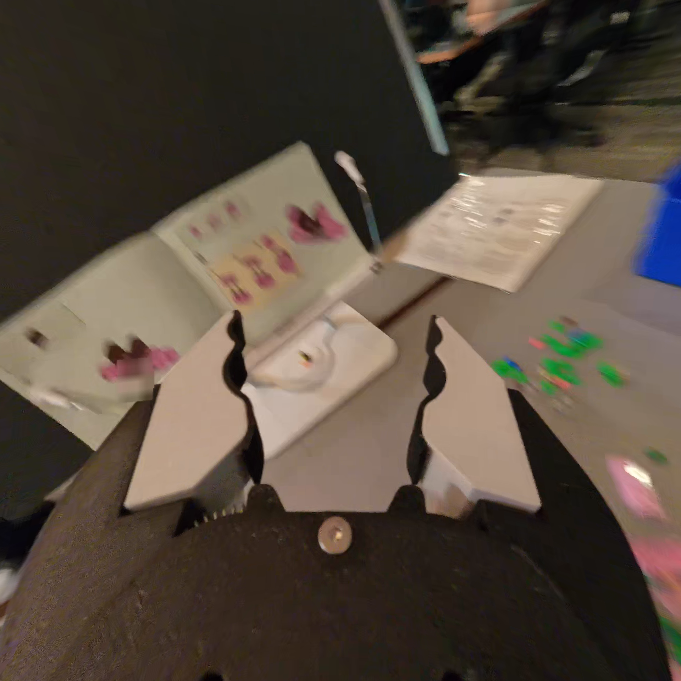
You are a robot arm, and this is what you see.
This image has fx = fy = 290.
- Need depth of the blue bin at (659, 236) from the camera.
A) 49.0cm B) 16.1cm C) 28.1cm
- C
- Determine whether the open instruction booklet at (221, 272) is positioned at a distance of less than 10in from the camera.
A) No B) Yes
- B
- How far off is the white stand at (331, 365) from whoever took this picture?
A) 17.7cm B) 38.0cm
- B
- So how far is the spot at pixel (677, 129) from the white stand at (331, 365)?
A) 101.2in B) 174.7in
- A
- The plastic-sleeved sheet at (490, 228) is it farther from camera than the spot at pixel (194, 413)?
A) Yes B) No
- A
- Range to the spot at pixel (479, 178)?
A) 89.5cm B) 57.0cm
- B
